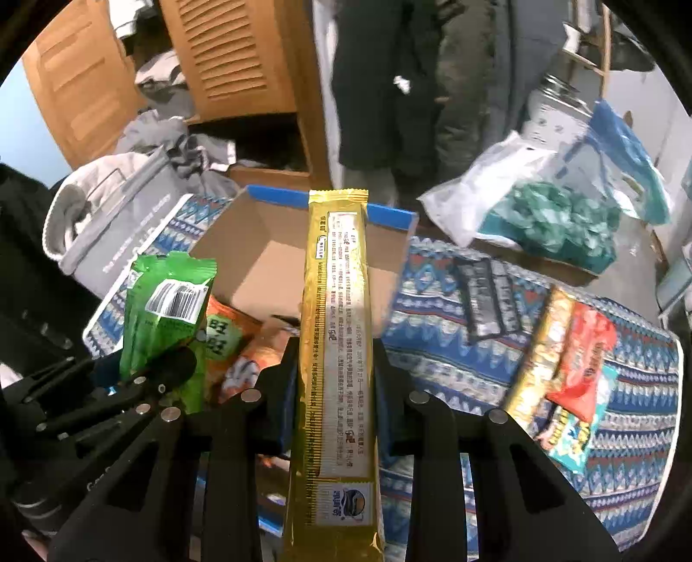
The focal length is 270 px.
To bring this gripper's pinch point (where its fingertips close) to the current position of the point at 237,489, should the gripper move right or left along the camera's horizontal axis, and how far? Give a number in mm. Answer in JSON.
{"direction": "left", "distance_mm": 23}

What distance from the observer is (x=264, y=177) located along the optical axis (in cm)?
83.8

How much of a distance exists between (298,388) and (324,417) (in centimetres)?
1.5

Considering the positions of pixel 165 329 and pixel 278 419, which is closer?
pixel 278 419

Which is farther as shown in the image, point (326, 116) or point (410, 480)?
point (326, 116)

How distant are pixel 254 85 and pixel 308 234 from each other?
659 millimetres

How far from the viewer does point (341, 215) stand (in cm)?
14.8

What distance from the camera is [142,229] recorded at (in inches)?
18.11

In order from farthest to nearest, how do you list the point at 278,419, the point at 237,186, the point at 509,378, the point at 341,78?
the point at 237,186 > the point at 341,78 > the point at 509,378 > the point at 278,419

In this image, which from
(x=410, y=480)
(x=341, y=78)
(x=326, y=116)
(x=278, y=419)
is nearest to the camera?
(x=278, y=419)

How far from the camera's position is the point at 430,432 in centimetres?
6.1

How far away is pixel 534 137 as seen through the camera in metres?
0.460

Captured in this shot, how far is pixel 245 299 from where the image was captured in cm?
36.0

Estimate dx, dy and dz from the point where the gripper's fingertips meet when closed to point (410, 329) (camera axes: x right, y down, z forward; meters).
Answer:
(0.087, 0.021, 0.171)

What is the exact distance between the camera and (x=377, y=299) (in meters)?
0.334

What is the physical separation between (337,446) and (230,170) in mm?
978

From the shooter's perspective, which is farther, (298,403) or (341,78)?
(341,78)

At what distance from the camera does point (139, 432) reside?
6.1cm

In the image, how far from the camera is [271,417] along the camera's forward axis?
0.071 meters

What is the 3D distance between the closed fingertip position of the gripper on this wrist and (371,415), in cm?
4.7

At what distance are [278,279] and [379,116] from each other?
365mm

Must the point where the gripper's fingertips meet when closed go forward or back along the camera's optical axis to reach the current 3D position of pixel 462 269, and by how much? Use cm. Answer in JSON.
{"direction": "forward", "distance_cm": 15.2}

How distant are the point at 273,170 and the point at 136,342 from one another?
0.799 meters

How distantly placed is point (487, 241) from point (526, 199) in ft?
0.359

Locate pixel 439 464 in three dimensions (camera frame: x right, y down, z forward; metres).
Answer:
(0.025, 0.045, 0.049)

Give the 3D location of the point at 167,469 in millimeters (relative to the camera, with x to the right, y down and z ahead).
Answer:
(-42, 48, 44)

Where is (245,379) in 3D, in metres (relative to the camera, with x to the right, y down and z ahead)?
(-0.087, 0.097, 0.236)
